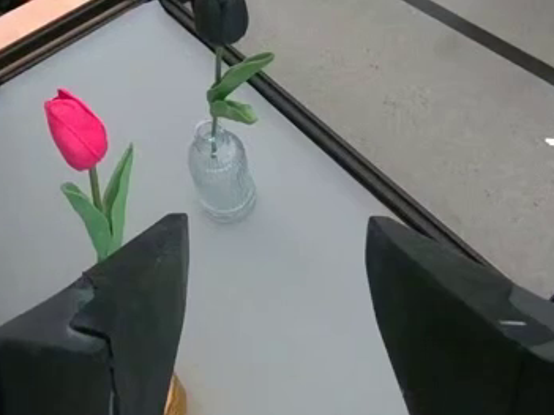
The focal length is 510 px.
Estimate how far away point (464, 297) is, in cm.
7.0
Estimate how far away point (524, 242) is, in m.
1.39
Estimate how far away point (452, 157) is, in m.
1.57
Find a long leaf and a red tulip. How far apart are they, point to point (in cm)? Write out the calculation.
Long leaf: at (116, 194), depth ≈ 31.2 cm
Red tulip: at (74, 123), depth ≈ 27.8 cm
Gap across the image ≈ 4.4 cm
Depth gap = 31.2 − 27.8 = 3.4 cm
Straight-line distance = √(gap across the image² + depth gap²) = √(4.4² + 3.4²) = 5.6 cm
